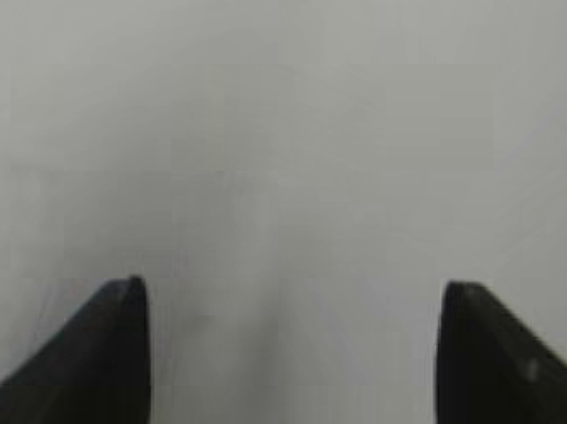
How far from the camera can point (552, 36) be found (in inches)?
11.42

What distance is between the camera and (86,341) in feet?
0.33

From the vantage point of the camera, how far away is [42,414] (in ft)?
0.28

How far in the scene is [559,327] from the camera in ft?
0.87

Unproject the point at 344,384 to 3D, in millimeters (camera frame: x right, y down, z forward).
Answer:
(18, 51, 255)

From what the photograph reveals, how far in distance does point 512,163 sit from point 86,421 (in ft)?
0.70

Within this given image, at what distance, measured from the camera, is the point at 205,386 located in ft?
0.82

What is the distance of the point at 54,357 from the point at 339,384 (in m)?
0.17

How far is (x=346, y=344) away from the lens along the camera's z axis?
25.7cm

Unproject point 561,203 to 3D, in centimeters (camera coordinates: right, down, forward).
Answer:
(9.2, -0.3, 27.5)

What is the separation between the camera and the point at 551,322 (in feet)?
0.87

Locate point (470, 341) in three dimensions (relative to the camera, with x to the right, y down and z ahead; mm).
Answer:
(23, 16, 105)

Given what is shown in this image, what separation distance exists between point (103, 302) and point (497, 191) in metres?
0.19

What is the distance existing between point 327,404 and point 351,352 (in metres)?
0.02

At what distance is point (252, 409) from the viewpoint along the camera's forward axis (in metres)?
0.25

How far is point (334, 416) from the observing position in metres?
0.25

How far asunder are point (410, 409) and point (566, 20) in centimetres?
14.7
